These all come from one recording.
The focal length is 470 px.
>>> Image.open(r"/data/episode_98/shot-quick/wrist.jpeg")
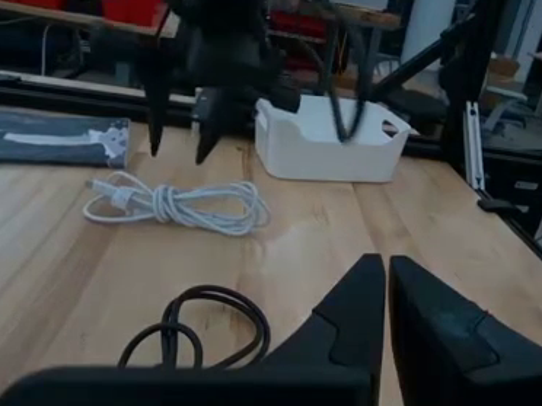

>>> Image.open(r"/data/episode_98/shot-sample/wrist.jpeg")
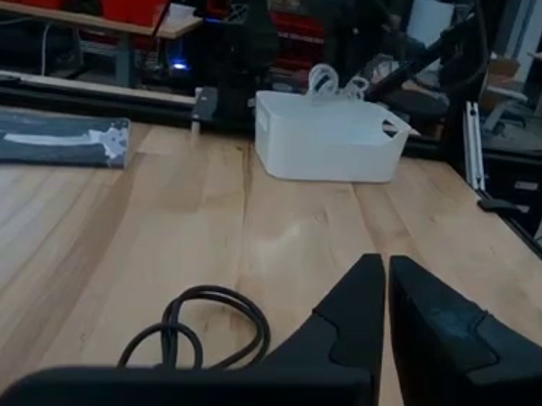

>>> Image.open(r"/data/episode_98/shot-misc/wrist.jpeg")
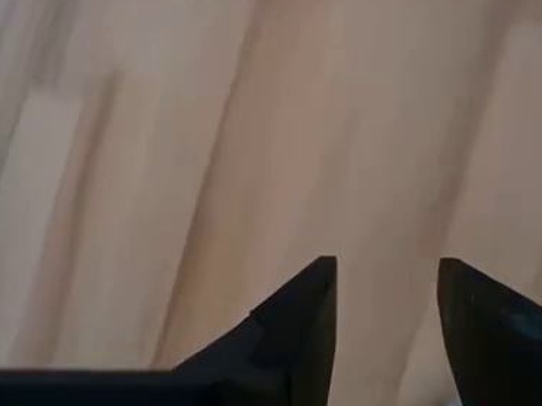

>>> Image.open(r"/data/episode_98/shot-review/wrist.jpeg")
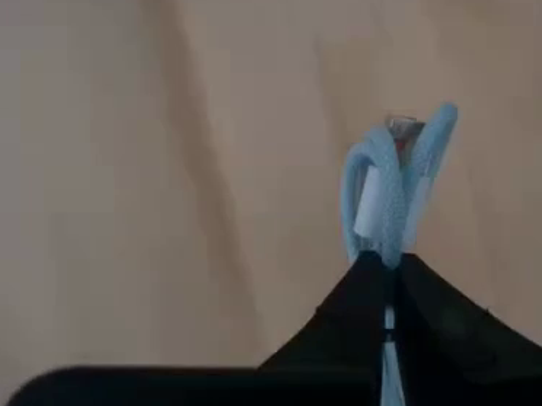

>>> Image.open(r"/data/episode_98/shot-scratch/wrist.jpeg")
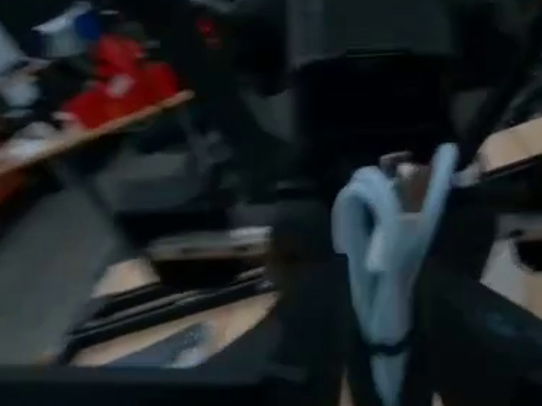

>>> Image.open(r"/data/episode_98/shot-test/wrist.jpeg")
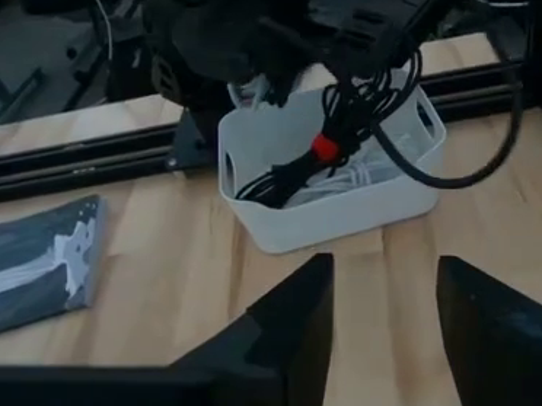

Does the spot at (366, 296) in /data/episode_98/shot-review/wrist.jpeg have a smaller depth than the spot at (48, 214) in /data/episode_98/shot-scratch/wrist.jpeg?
yes
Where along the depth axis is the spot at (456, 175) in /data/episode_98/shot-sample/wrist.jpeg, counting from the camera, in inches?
28
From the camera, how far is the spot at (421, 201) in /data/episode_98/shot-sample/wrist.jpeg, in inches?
24
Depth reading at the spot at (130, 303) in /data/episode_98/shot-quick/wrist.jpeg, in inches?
14
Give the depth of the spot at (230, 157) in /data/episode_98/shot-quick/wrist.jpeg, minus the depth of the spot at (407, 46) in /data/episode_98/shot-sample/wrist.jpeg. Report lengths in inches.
5
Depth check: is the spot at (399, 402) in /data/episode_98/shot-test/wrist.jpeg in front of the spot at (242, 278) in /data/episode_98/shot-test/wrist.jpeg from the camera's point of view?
yes
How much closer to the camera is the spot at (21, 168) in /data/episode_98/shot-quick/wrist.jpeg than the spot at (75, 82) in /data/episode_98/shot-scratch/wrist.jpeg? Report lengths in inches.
81
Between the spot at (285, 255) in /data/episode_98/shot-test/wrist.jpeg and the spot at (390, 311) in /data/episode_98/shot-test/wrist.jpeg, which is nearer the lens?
spot at (390, 311) in /data/episode_98/shot-test/wrist.jpeg
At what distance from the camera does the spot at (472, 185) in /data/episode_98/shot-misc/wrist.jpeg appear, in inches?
9
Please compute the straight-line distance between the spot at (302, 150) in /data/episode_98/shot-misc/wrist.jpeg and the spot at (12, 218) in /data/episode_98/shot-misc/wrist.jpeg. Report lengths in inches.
7
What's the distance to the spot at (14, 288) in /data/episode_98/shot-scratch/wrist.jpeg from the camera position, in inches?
130
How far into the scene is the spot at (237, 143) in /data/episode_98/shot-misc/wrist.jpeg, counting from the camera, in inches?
11
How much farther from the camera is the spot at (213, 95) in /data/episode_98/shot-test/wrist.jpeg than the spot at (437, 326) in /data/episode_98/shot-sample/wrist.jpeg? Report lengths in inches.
18
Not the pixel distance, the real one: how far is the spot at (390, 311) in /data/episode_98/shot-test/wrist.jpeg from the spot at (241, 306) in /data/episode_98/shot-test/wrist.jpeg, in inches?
5
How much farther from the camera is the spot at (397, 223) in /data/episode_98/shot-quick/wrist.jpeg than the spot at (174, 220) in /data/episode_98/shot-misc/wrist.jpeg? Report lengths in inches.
10
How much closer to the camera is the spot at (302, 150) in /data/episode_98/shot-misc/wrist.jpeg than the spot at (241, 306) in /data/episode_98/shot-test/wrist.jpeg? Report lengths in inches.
6
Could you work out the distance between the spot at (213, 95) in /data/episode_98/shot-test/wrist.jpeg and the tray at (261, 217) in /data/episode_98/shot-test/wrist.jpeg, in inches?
7
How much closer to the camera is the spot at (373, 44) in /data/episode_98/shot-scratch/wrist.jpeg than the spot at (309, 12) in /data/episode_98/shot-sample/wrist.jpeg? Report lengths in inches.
16
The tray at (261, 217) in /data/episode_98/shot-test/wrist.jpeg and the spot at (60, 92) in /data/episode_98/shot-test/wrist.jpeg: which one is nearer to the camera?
tray at (261, 217) in /data/episode_98/shot-test/wrist.jpeg
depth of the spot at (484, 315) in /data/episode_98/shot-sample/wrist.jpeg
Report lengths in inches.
3
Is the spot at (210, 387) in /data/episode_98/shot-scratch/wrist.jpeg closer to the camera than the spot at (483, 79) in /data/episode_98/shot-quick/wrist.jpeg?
yes
